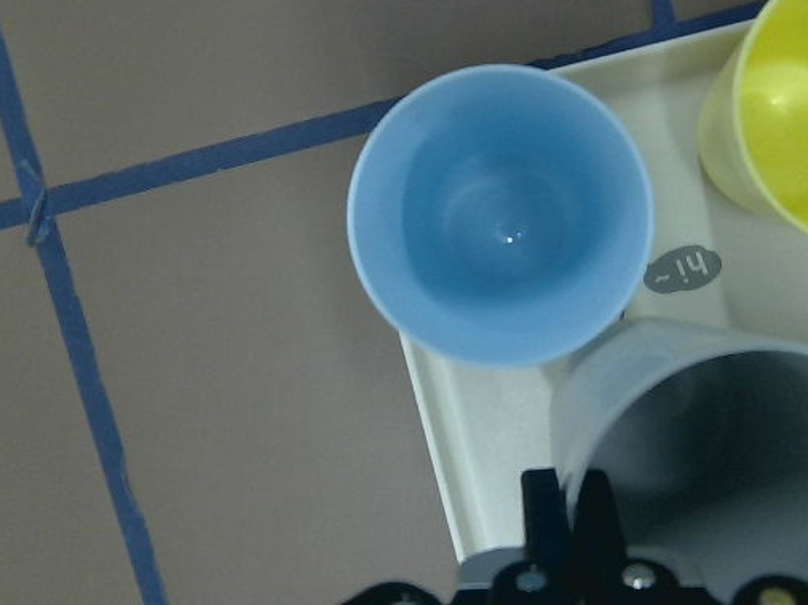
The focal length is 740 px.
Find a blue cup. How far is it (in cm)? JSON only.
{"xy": [503, 200], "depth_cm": 26.4}
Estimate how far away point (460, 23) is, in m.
0.270
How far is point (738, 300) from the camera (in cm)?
26.7
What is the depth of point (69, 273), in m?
0.274
